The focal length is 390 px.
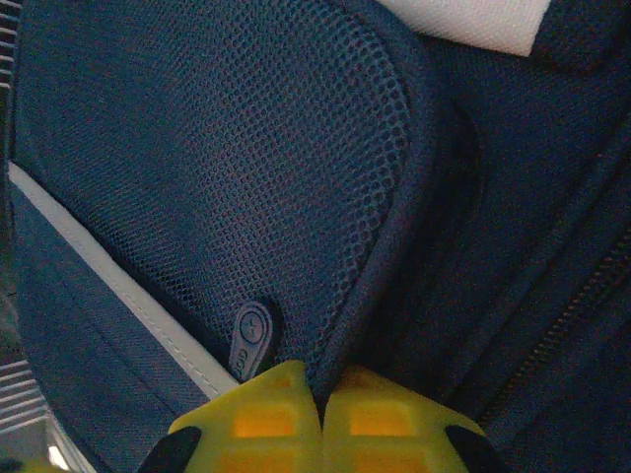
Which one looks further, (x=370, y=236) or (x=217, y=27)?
(x=217, y=27)

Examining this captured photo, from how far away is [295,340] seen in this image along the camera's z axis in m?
0.09

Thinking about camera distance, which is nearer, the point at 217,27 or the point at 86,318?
the point at 217,27

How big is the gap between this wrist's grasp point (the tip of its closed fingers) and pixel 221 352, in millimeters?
32

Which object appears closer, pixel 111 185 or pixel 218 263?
pixel 218 263

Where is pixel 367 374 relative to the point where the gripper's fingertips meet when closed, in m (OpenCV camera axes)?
(0.009, -0.006, -0.011)

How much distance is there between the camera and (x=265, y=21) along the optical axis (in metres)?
0.09

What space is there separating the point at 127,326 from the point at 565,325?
12.4cm

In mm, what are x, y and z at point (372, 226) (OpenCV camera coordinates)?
(11, -3, 76)

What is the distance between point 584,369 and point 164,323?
11.2cm

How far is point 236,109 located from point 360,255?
50 mm

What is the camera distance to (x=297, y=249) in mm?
90

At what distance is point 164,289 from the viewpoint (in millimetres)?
122

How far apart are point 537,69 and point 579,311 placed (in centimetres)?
5.3

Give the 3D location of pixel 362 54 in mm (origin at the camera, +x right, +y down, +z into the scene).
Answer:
(9, -37, 76)

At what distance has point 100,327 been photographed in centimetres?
13.9

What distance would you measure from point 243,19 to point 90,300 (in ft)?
0.37

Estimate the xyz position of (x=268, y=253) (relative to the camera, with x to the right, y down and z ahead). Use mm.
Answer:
(-12, 3, 95)

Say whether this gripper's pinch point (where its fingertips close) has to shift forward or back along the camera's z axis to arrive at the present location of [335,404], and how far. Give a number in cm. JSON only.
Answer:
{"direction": "back", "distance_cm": 2.3}

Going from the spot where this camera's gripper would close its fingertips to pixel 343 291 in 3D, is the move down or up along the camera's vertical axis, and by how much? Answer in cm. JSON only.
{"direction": "up", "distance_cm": 2.4}

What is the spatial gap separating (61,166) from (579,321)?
184 mm

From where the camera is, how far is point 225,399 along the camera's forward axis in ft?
0.24

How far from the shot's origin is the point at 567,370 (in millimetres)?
88

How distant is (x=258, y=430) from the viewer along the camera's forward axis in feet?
0.23

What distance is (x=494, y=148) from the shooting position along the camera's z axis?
0.280 feet

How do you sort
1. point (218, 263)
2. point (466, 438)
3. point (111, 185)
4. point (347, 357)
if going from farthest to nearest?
point (111, 185), point (218, 263), point (347, 357), point (466, 438)

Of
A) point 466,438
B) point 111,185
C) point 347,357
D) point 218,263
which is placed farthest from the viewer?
point 111,185
